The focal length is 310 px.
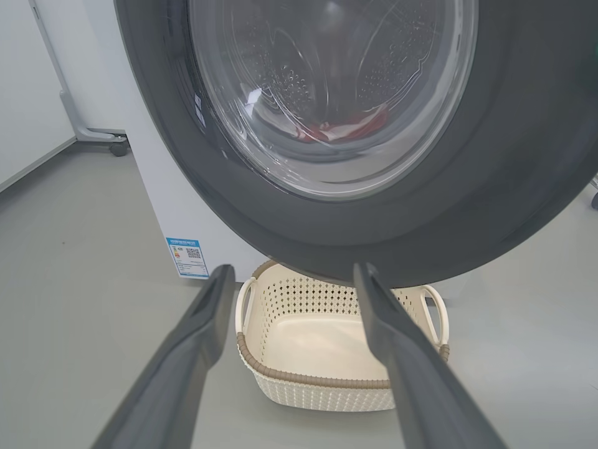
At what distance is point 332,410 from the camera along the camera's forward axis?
385 mm

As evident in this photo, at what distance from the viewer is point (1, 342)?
0.53m

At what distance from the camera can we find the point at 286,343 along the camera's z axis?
53.1 cm

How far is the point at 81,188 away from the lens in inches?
36.37

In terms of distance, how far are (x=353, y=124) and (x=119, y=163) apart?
0.95 meters

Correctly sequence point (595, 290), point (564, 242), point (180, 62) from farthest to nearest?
1. point (564, 242)
2. point (595, 290)
3. point (180, 62)

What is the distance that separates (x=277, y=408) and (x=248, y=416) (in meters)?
0.04

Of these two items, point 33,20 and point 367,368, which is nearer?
point 367,368

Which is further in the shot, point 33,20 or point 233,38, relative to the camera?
point 33,20

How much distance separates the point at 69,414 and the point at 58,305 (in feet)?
0.79

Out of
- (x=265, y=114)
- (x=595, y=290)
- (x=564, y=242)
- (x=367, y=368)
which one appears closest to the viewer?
(x=265, y=114)

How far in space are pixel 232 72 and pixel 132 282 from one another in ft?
1.63

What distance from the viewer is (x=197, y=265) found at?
1.939 feet

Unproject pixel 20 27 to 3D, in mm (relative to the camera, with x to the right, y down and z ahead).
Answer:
(-798, -565, 792)

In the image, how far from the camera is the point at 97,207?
0.85 meters

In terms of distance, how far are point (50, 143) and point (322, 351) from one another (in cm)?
107.0

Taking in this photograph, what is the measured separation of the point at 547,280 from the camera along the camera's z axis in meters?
0.65

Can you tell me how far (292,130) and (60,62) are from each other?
96.3cm

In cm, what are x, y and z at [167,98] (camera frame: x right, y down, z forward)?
(-15.6, -14.9, 35.2)

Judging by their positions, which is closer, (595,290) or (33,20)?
(595,290)

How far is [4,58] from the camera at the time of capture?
0.77 meters

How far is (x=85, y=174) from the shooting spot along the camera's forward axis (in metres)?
0.99

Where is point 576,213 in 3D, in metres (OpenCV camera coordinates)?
(0.762, -0.030, 0.832)
